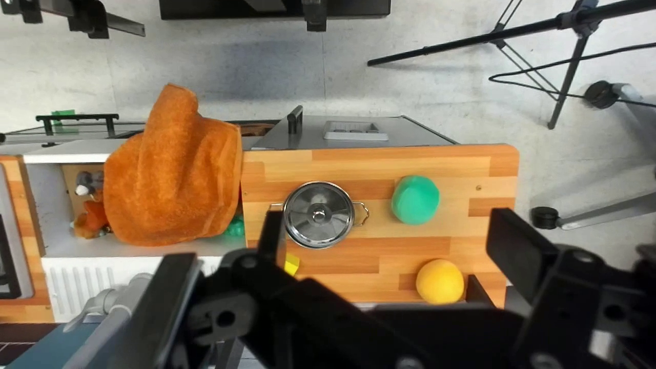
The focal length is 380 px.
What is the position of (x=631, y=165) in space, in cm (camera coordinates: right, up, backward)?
(97.3, 6.4, -120.6)

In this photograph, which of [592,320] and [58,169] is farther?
[58,169]

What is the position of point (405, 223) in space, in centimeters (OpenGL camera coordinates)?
(11.5, -5.6, -55.7)

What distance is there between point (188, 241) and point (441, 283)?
1.347 ft

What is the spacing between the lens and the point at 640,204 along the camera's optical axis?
1.170 m

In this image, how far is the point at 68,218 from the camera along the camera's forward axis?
64.2 centimetres

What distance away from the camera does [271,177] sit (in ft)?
1.820

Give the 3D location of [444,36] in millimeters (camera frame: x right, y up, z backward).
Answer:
(339, 437, -1098)

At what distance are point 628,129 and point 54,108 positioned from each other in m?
1.777

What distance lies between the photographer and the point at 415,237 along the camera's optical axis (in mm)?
564

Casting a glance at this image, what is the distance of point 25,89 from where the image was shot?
1139mm

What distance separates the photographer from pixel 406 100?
1.157 metres

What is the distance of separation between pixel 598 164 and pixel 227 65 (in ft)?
3.955

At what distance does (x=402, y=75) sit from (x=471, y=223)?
70.2cm

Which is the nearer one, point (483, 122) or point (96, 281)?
point (96, 281)

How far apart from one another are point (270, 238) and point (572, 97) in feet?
4.318

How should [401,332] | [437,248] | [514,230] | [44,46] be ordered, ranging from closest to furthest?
[401,332] → [514,230] → [437,248] → [44,46]

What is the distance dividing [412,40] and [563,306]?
1130 mm

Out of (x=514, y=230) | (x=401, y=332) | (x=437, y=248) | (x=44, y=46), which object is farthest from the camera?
(x=44, y=46)

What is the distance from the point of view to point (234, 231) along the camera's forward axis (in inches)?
24.54

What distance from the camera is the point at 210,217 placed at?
580 millimetres

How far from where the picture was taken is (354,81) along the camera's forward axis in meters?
1.135

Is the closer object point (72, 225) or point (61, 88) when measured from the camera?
point (72, 225)
